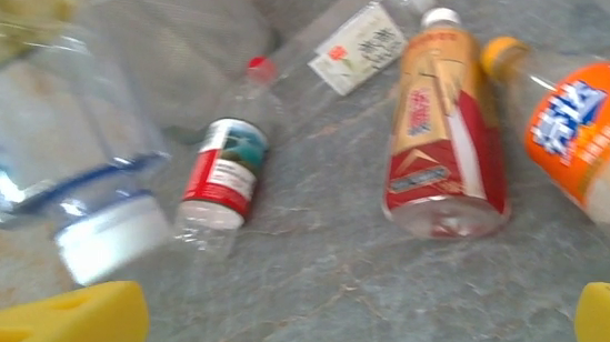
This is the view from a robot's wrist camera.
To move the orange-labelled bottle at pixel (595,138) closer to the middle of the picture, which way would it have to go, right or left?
left
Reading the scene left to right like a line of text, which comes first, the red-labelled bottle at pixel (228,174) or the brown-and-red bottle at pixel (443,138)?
the red-labelled bottle
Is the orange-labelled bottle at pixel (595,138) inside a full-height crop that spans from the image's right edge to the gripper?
yes
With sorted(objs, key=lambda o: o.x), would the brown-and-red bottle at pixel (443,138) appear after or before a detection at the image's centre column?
after
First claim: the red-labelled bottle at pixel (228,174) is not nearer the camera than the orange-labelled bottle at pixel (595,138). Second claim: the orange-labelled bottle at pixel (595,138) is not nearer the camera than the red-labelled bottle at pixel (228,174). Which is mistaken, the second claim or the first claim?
the second claim
